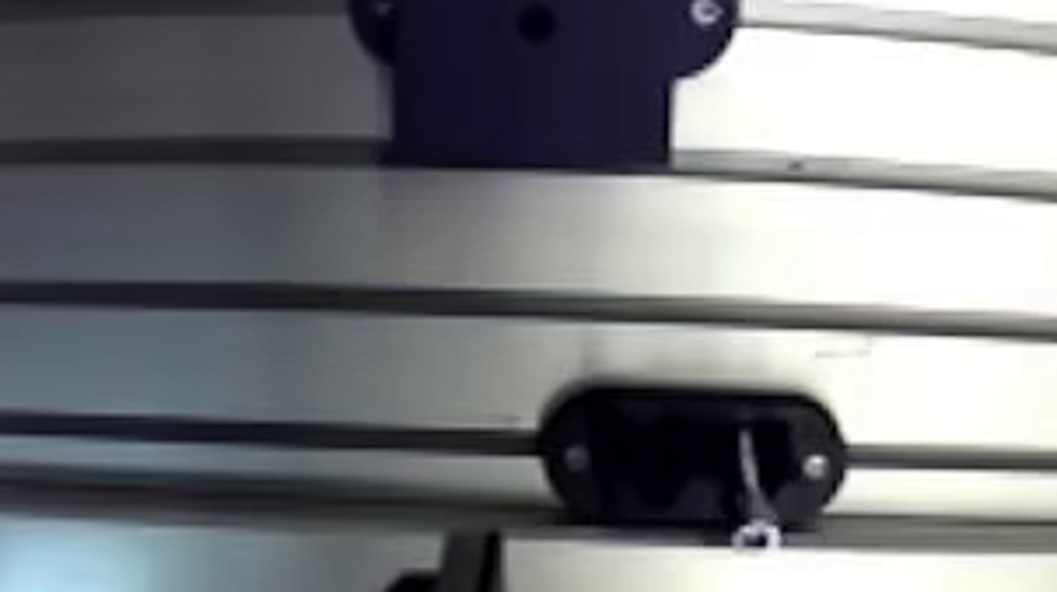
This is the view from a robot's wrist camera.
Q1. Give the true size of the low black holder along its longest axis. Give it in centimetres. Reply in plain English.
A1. Looks like 10.6 cm.

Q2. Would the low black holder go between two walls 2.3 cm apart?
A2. nope

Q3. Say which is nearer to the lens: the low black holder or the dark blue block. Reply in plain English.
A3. The dark blue block is closer to the camera.

